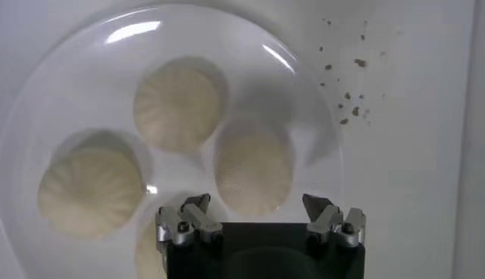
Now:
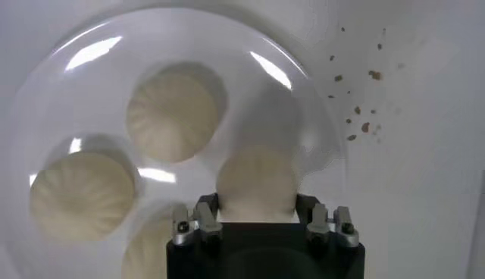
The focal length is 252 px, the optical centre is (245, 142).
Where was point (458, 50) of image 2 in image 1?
[430, 38]
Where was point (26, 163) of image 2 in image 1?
[31, 161]
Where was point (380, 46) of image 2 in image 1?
[362, 37]
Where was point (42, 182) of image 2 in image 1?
[51, 177]
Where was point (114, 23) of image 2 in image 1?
[117, 20]
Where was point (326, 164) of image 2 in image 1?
[324, 147]
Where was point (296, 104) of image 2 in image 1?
[293, 91]
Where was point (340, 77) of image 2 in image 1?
[330, 66]
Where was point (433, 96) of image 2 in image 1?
[413, 81]
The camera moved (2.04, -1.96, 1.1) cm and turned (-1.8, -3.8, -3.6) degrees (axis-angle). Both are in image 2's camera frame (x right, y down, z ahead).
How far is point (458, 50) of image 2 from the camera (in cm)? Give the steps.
Match in image 1: (430, 38)
Lens distortion: small
Without the rotation = (430, 38) rotated by (1.8, 3.8, 3.6) degrees = (467, 36)
Parallax in y = 36 - 50 = -14 px
Pixels from centre = 36 - 142 = -106 px
Depth = (focal length × move down - pixels from centre × move ahead) / parallax = (252 × (-1.96) - (-106) × 1.1) / (-14) = (-493.92 - (-116.6)) / (-14) = -377.32 / (-14) = 27.0 cm
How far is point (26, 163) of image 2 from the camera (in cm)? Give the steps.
Match in image 1: (31, 161)
Lens distortion: small
Without the rotation = (31, 161) rotated by (1.8, 3.8, 3.6) degrees = (58, 140)
Parallax in x = 58 - 26 = 32 px
Pixels from centre = 58 - 245 = -187 px
Depth = (focal length × move right - pixels from centre × move ahead) / parallax = (252 × 2.04 - (-187) × 1.1) / 32 = (514.08 - (-205.7)) / 32 = 719.78 / 32 = 22.5 cm
